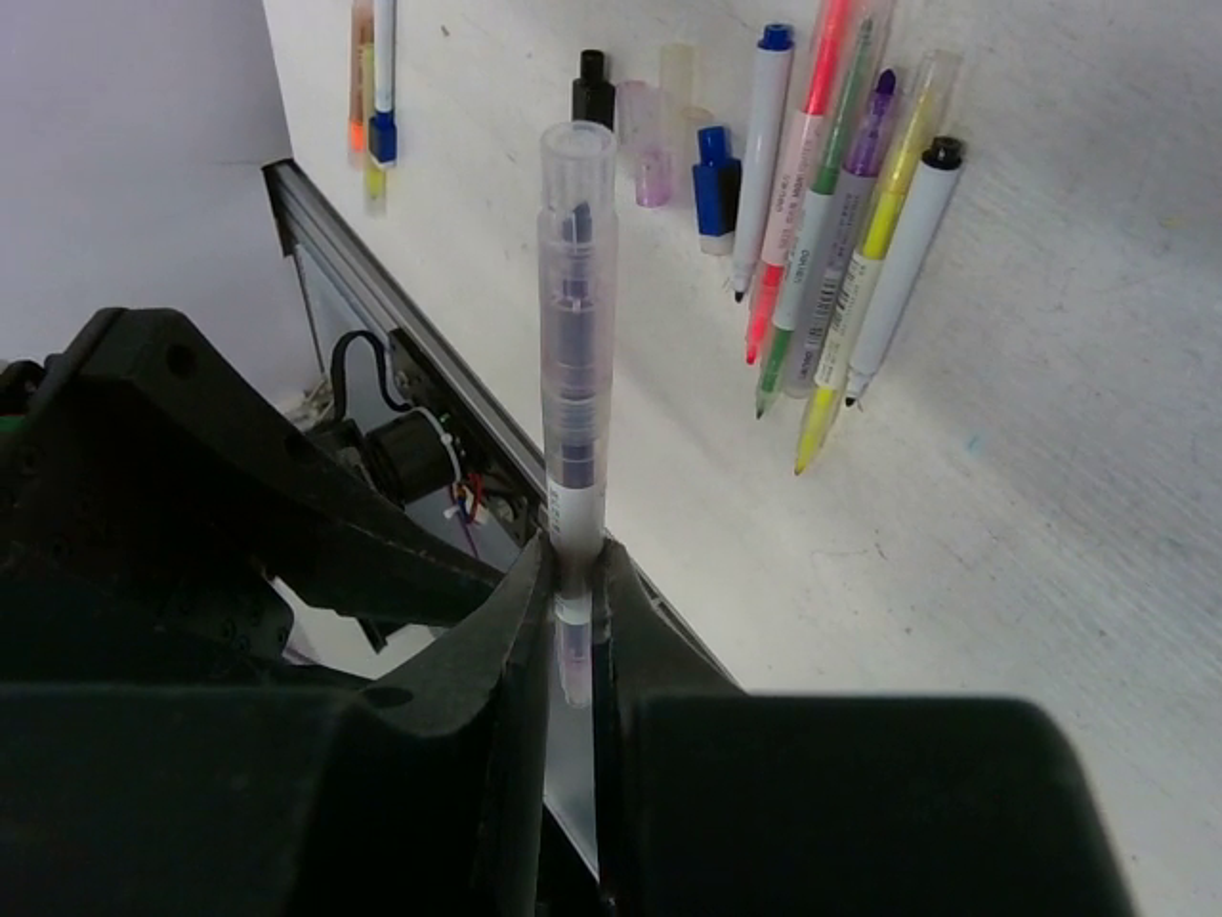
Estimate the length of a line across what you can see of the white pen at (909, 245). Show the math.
Actual size ≈ 8.7 cm
Endpoints: (846, 404), (952, 138)
Size in the image = √((952 - 846)² + (404 - 138)²) = 286 px
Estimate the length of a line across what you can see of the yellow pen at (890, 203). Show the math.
Actual size ≈ 14.3 cm
Endpoints: (795, 472), (945, 51)
Size in the image = √((945 - 795)² + (472 - 51)²) = 447 px
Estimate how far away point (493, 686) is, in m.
0.079
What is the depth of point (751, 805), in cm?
3.1
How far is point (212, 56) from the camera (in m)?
0.571
